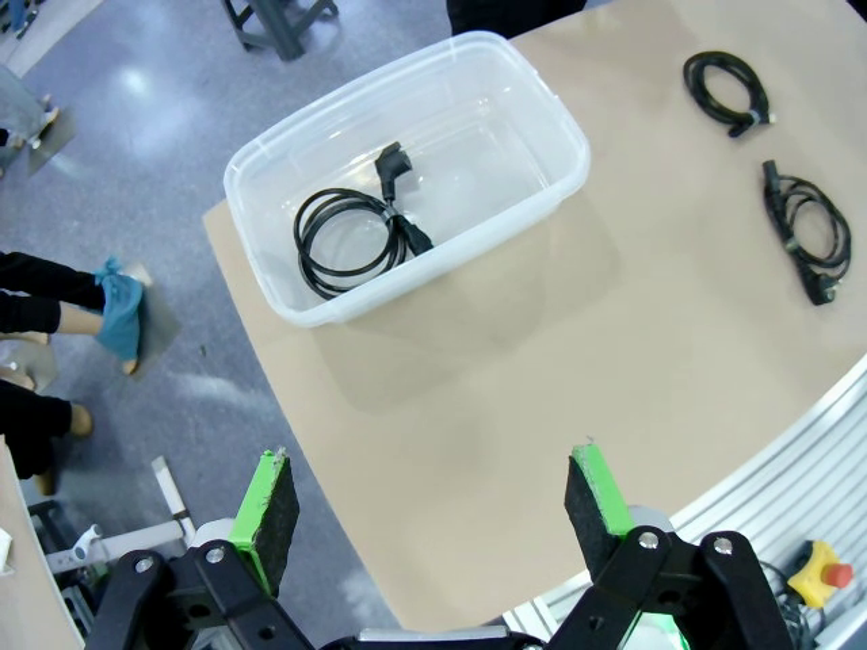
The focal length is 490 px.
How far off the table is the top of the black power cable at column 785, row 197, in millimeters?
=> 35
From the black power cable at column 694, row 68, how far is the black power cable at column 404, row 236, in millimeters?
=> 455
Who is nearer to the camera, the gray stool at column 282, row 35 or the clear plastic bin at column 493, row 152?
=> clear plastic bin
